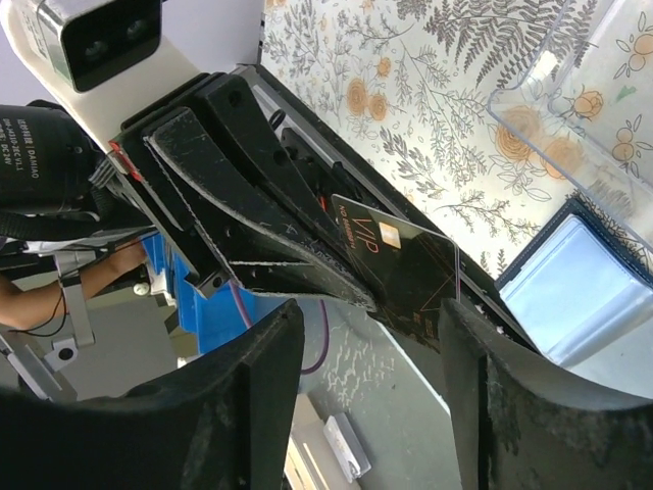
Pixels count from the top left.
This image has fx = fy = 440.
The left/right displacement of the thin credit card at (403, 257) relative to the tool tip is 1.3 cm to the right.
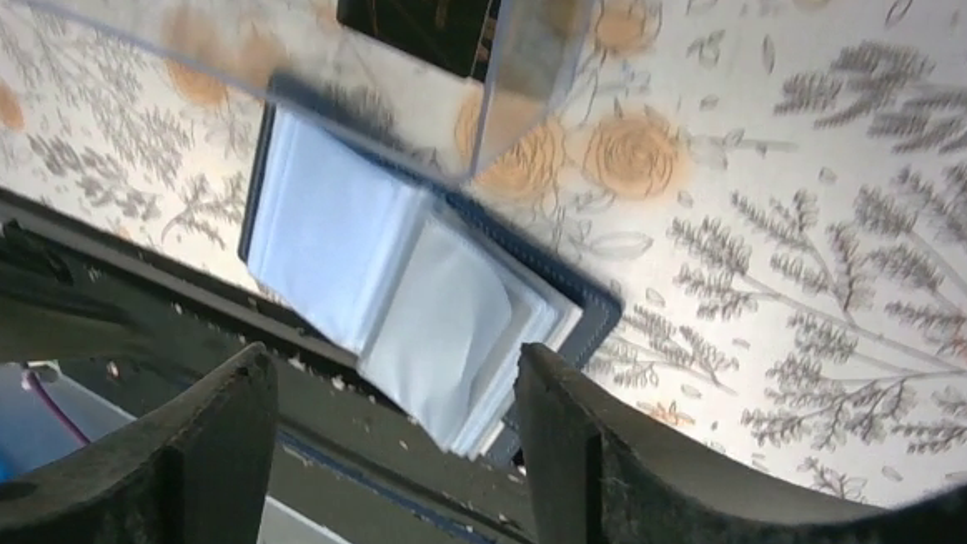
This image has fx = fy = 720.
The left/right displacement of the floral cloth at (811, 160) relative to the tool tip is 11.0 cm to the right.
